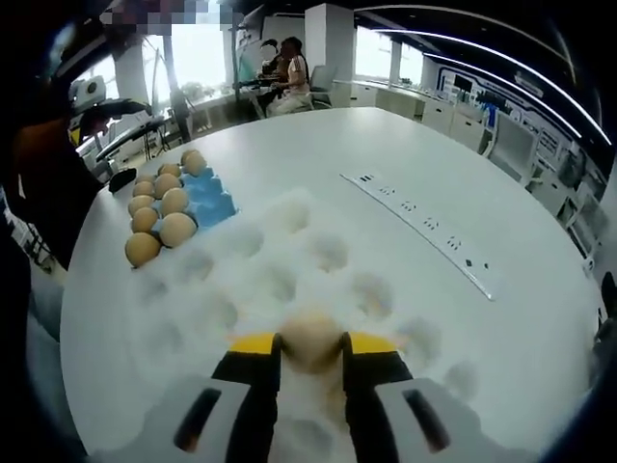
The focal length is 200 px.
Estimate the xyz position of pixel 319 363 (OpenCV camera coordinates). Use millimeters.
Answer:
(5, 67, 94)

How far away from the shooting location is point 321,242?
17.6 centimetres

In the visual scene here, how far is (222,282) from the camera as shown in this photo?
14.7 cm

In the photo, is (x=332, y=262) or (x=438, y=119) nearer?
(x=332, y=262)

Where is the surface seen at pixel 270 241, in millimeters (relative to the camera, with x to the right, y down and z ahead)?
(-35, 4, 176)

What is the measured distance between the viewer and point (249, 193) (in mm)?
277

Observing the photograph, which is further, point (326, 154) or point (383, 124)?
point (383, 124)

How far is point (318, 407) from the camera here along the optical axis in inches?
3.41

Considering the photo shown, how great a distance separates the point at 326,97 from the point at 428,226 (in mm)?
2063

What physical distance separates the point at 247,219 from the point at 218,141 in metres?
0.40

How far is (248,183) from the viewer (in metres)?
0.29

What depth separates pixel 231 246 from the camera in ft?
0.56

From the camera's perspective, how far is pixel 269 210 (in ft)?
0.67

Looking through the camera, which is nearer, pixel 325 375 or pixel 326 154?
pixel 325 375

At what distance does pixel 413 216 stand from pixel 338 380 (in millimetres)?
219

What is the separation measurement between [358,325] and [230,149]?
432 mm

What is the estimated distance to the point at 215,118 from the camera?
207.3 centimetres
